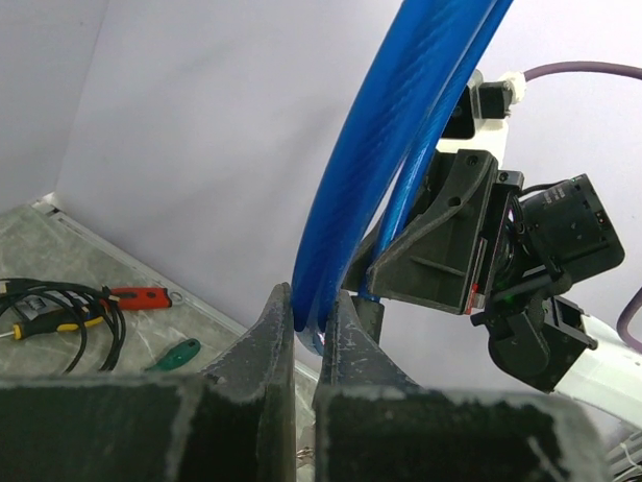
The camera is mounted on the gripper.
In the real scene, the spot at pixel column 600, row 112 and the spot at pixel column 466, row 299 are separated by 398 mm, point to point.
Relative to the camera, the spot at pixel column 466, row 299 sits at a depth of 264 mm.
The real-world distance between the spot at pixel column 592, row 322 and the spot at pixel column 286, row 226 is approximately 428 mm.
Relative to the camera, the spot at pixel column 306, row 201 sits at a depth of 651 mm.
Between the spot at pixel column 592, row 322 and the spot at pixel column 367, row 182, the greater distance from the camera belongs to the spot at pixel column 592, row 322.
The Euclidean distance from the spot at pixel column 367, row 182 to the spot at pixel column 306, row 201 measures 569 mm.
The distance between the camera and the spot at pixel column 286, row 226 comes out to 676 mm.
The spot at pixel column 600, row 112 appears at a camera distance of 516 mm.
